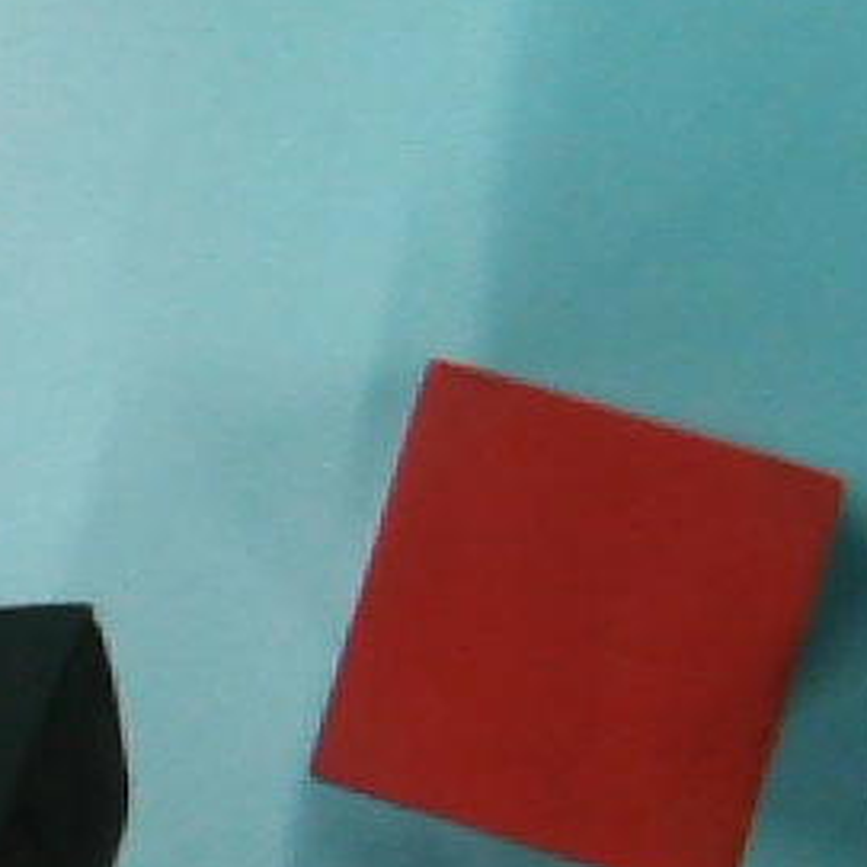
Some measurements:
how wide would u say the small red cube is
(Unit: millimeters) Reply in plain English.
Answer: The true width of the small red cube is 37 millimeters.
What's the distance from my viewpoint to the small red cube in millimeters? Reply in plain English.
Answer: The image puts the small red cube at a depth of 136 millimeters.
